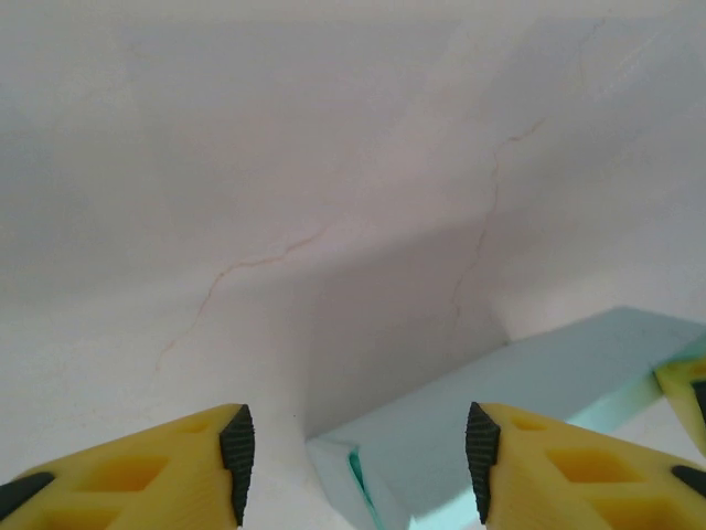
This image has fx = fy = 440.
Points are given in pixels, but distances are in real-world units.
Prompt: Judging from the image, how far is the point at [107, 515] from the point at [313, 305]?
Response: 0.214 meters

Prompt: Estimate depth: the point at [314, 417].
Response: 0.253 meters

Prompt: How distant is the point at [314, 417] from the point at [447, 255]?
Response: 0.142 meters

Prompt: Between the point at [107, 515] and the point at [313, 305], what's closest to the camera?
Response: the point at [107, 515]

